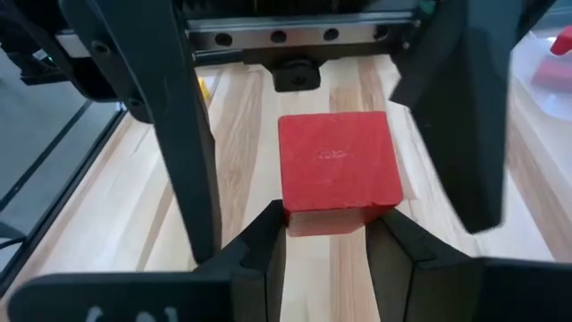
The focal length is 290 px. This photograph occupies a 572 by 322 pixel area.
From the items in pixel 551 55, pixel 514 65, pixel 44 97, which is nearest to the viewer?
pixel 551 55

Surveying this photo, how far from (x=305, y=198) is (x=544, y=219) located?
10.98 inches

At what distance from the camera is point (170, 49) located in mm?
71

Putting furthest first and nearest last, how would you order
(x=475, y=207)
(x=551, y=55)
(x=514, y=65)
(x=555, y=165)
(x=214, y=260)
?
(x=514, y=65) → (x=551, y=55) → (x=555, y=165) → (x=475, y=207) → (x=214, y=260)

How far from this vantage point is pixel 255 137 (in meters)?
0.366

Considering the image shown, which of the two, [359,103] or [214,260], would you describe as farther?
[359,103]

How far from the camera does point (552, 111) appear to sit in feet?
1.032

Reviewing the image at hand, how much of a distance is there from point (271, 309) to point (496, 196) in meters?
0.071

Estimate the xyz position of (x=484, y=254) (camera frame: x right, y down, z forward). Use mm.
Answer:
(157, 74, 233)

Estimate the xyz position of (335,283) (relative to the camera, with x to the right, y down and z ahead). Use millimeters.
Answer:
(37, 99, 237)

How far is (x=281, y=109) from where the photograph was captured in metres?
0.394

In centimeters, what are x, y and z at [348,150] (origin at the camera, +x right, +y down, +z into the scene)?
(1.3, -0.3, 6.7)

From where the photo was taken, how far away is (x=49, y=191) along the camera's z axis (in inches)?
14.18

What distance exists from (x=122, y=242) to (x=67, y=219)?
0.090 metres

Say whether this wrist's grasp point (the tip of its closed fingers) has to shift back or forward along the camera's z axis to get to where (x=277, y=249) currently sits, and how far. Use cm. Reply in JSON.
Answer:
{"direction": "back", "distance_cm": 3.6}

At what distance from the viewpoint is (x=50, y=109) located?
2.053 metres

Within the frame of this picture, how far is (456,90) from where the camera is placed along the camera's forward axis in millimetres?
93

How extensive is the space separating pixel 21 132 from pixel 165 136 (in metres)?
2.505

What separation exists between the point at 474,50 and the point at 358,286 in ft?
0.650

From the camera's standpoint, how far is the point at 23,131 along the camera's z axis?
189.1cm

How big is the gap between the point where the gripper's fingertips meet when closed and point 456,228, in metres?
0.199

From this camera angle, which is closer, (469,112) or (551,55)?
(469,112)

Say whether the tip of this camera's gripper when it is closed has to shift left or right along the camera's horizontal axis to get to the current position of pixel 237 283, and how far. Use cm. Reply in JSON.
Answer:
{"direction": "left", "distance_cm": 1.8}

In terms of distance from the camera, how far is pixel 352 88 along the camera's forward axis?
397mm

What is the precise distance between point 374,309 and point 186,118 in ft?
0.227

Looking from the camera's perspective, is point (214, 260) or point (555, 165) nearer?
point (214, 260)

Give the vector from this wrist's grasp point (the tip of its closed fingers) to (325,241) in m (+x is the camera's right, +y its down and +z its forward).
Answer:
(0.021, 0.052, 0.153)
